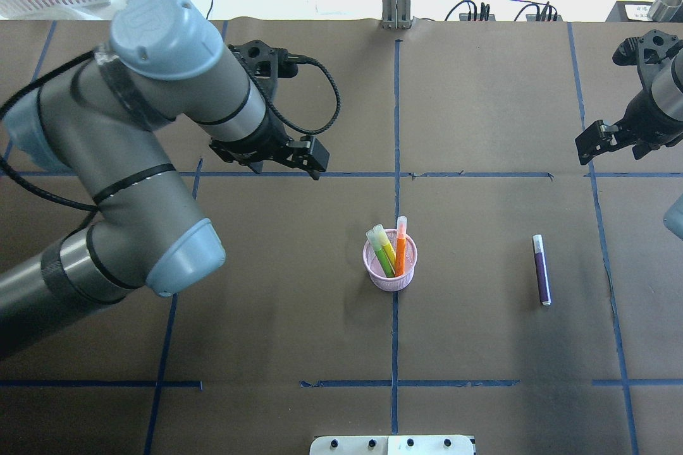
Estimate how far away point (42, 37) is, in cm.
101.9
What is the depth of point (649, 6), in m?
1.10
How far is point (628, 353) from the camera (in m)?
0.78
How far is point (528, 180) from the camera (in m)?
0.89
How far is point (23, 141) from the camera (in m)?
0.37
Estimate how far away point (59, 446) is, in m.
0.71
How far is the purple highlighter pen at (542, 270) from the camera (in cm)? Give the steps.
Edges: (537, 235), (546, 306)
Actual size ~ 13.5 cm
Apparent size = sqrt((546 - 537)**2 + (306 - 235)**2) = 72 px
Focal length ~ 440 px
Depth = focal length * actual size / apparent size = 440 * 13.5 / 72 = 82.5 cm
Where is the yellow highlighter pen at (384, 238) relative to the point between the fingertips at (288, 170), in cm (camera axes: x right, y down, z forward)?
14.1, 10.5, 7.8
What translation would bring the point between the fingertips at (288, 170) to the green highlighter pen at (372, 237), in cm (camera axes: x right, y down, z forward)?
12.2, 10.3, 6.8
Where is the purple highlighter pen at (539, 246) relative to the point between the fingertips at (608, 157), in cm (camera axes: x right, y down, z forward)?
-7.3, 14.8, 12.9
